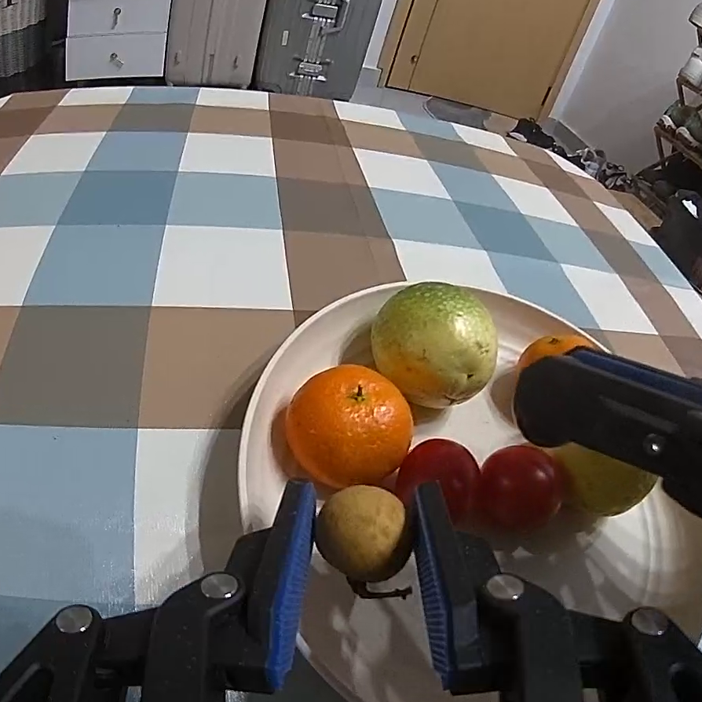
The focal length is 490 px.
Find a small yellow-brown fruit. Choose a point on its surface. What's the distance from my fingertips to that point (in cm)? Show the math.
Where the fingertips would meet: pixel (363, 495), depth ≈ 13.1 cm
Small yellow-brown fruit: pixel (360, 531), depth ≈ 10.7 cm
Forward = object depth - fingertip depth = 10.7 - 13.1 = -2.4 cm
Right of the fingertips ≈ 0.0 cm
Down from the fingertips ≈ 0.2 cm
Straight-line distance = √(forward² + right² + down²) = √((-2.4)² + 0.0² + 0.2²) = 2.4 cm
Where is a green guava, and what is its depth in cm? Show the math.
Pixel: (435, 345)
Edge pixels: (390, 297), (483, 389)
Apparent span = √((483 - 390)² + (389 - 297)²) = 131 px
Physical span ≈ 4.8 cm
Distance = focal length × physical span / apparent span = 490 × 4.8 / 131 = 18.0 cm
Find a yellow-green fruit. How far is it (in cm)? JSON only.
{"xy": [606, 484], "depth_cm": 15.5}
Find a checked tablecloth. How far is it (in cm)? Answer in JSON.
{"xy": [64, 317], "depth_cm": 18.5}
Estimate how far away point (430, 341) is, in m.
0.166
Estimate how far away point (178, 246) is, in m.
0.233
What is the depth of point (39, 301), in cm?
18.6
